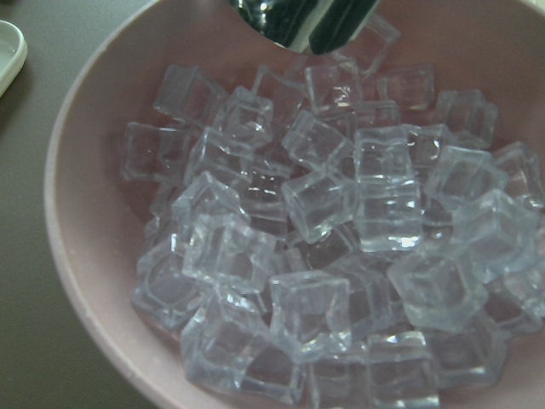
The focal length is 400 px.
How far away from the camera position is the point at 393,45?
0.199 metres

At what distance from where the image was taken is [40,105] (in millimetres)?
268

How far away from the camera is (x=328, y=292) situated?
13.6 cm

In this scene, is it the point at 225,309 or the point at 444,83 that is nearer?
the point at 225,309

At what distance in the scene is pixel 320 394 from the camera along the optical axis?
136 millimetres

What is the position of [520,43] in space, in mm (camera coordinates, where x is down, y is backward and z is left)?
(-73, -175, -110)

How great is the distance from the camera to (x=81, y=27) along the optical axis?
0.994ft

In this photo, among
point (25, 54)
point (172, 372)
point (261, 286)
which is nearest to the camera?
point (172, 372)

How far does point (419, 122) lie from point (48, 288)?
21.2 centimetres

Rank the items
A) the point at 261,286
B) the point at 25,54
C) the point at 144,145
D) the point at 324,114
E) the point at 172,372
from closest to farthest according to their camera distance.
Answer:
the point at 172,372 < the point at 261,286 < the point at 144,145 < the point at 324,114 < the point at 25,54

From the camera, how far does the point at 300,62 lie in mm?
202

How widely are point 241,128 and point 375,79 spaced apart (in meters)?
0.076

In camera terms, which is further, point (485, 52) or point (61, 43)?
point (61, 43)

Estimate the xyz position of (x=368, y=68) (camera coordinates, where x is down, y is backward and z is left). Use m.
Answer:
(-0.070, -0.202, -0.049)

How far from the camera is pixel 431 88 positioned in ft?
0.648

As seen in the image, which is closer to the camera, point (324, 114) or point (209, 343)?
point (209, 343)

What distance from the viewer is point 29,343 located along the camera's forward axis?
0.198 m

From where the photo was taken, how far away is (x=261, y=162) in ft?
0.609

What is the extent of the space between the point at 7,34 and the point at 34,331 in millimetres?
224

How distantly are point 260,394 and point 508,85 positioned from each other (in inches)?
6.93

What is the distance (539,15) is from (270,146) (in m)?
0.126

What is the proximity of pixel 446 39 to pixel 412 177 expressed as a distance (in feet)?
0.257

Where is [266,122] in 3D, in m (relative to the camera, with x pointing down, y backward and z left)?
(-0.040, -0.187, 0.003)
